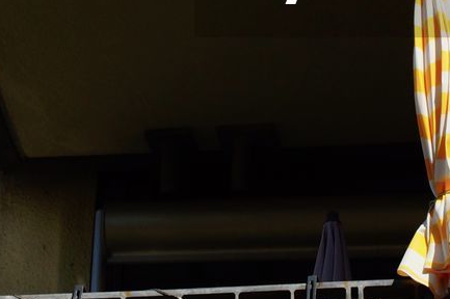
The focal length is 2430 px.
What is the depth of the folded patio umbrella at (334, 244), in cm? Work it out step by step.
Edges: (329, 214), (334, 282)
True span ~ 36.5 cm
Span in the image = sqrt((334 - 329)**2 + (282 - 214)**2) = 68 px
Depth = focal length * true span / span in the image = 2430 * 36.5 / 68 = 1304.3 cm
